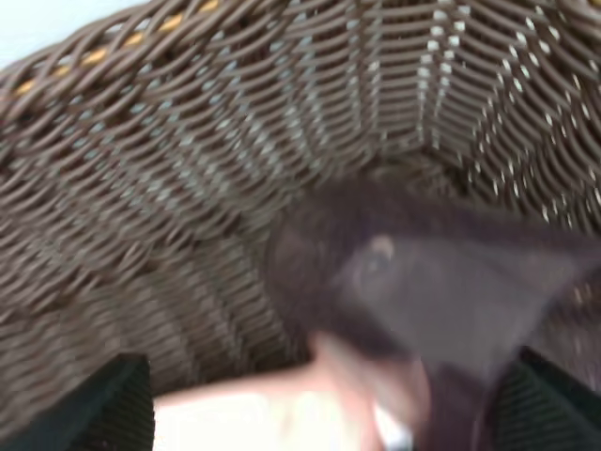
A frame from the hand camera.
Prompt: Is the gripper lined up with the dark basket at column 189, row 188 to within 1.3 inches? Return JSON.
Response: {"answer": false}

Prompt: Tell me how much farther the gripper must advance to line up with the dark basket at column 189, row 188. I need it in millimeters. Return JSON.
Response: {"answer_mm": 95}

